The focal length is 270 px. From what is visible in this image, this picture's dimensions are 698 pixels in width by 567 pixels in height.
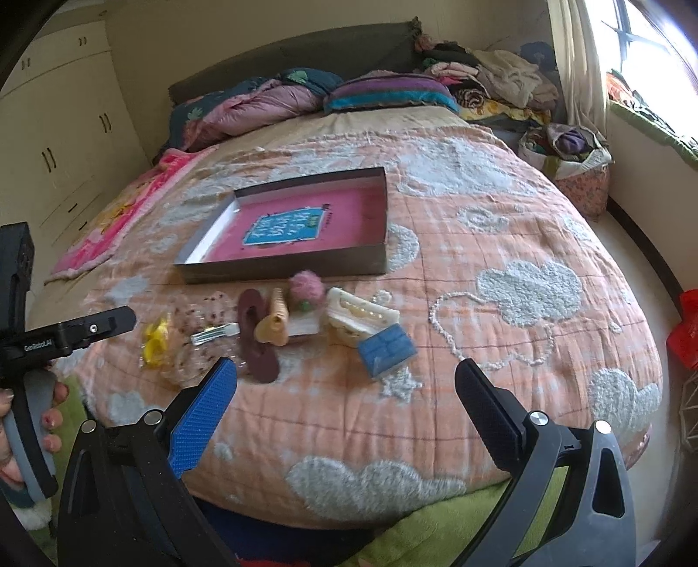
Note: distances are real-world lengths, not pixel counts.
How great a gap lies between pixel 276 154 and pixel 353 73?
57.06 inches

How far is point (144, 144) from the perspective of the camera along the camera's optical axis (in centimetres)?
197.5

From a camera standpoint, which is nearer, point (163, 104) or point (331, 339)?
point (331, 339)

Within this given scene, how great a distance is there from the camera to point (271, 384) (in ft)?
0.768

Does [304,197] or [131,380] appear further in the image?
[304,197]

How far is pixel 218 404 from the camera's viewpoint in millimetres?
91

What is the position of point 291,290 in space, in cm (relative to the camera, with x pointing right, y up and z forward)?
(-5.7, -0.4, 27.4)

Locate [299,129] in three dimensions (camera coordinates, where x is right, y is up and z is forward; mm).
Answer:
(-195, 650, 960)

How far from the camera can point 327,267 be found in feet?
0.988

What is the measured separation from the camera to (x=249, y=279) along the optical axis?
0.328 meters

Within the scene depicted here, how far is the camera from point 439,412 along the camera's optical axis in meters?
0.193

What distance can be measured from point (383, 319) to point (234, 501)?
0.252 meters

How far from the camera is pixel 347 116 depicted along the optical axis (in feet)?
3.256

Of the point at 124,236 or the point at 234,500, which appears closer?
the point at 234,500

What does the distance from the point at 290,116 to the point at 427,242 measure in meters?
1.285

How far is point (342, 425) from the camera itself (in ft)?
0.659

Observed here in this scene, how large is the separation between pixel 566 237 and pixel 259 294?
0.421 m

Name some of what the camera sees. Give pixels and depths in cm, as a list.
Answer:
- pink pompom (308, 286): 27.2 cm
- pink floor (349, 227): 37.0 cm
- maroon hair clip (264, 366): 23.8 cm
